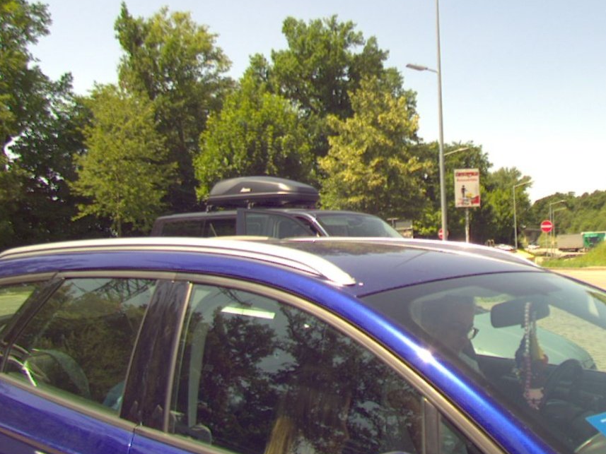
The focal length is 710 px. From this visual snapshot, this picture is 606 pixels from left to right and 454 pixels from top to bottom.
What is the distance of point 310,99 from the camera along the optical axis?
70.8 metres

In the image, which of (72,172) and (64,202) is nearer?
(72,172)

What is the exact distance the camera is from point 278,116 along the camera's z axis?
36.2 meters

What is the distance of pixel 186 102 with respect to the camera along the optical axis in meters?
52.4

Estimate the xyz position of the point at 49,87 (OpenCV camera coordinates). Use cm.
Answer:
(-1533, -818, 4364)

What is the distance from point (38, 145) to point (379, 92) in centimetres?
2289

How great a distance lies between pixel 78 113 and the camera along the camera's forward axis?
140ft

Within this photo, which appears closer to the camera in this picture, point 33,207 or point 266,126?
point 266,126

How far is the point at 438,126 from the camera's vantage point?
2704 cm

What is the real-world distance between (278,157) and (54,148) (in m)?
14.0

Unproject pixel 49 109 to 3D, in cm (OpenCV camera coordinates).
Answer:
(-1489, -676, 4241)

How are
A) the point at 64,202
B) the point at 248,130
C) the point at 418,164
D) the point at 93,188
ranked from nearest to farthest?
the point at 418,164 < the point at 93,188 < the point at 248,130 < the point at 64,202

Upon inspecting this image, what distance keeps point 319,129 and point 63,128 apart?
31.2 metres

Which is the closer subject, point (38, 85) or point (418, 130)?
point (418, 130)

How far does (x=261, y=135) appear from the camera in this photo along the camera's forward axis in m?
35.3

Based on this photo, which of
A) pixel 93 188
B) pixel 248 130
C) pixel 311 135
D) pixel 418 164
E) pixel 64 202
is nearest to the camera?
pixel 418 164

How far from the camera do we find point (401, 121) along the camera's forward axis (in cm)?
2407

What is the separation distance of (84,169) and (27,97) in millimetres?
8398

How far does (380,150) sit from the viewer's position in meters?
24.0

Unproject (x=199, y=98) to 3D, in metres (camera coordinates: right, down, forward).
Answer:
(-7.38, -9.01, 51.42)

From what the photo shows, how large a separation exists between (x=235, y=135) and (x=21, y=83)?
1156cm

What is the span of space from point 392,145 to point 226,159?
1260 cm

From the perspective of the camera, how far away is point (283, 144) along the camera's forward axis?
115 ft
